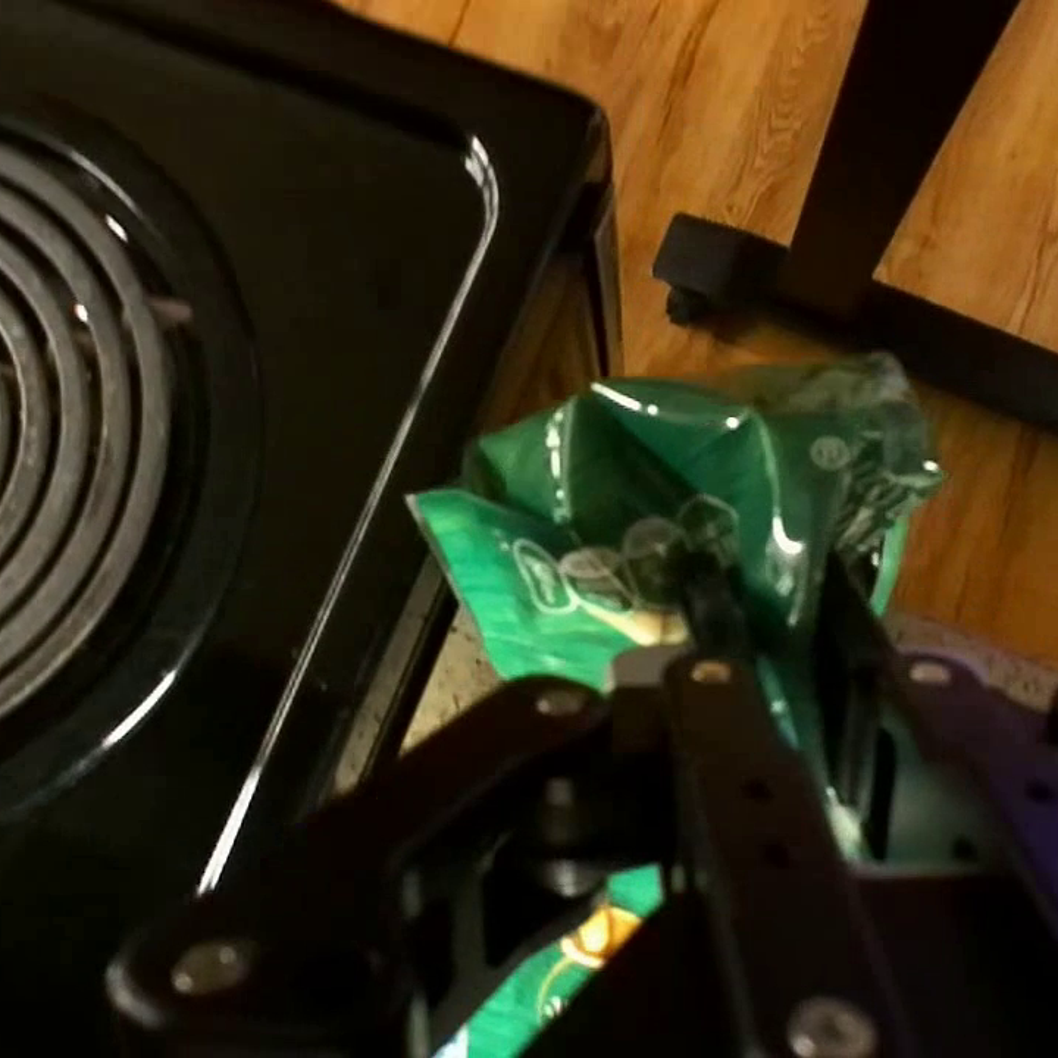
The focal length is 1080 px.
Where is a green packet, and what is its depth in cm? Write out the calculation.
Position in the image: (758, 465)
Edges: (469, 453), (895, 572)
Span in pixels = √((895 - 469)² + (572 - 453)²) = 442 px
True span ≈ 7.2 cm
Depth = focal length · true span / span in pixels = 1080 · 7.2 / 442 = 17.6 cm
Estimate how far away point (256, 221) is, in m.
0.32
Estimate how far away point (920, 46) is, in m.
0.64
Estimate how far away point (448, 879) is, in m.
0.10
